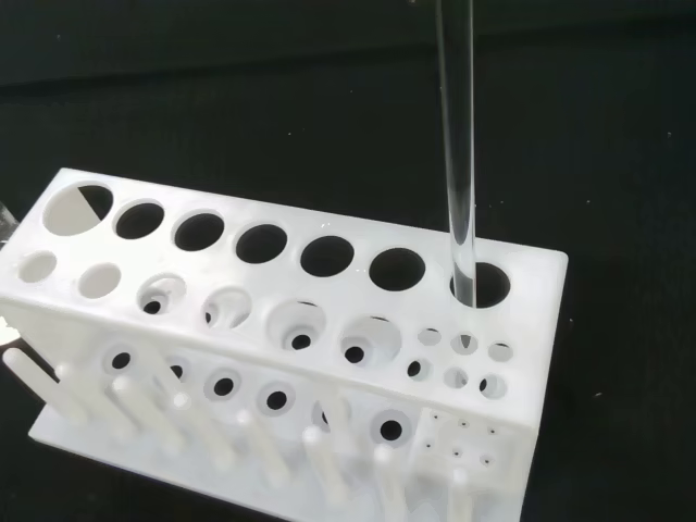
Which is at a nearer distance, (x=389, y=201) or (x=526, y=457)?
(x=526, y=457)

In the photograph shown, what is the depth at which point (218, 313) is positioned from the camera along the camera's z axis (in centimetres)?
26.3

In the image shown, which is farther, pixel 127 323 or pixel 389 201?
pixel 389 201

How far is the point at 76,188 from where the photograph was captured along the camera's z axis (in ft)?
1.005

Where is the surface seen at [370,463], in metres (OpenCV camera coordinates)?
(0.009, 0.090, 0.298)

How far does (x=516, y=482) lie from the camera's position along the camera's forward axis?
270 millimetres

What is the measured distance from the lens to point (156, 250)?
0.275 metres

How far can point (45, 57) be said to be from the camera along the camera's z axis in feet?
1.709

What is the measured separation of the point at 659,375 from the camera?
12.19 inches

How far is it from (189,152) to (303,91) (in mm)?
89

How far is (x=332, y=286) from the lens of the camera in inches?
9.97

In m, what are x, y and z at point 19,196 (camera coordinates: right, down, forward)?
(-0.214, -0.043, 0.433)

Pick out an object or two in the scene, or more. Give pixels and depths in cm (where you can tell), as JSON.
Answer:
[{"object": "test tube rack", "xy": [294, 359], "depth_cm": 23.9}, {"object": "glass rod", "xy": [457, 152]}]

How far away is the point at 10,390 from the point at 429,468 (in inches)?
8.67

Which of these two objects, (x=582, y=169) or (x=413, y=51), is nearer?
(x=582, y=169)

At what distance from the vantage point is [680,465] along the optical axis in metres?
0.285

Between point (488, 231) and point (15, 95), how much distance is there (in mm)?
364

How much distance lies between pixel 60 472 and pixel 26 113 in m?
0.281
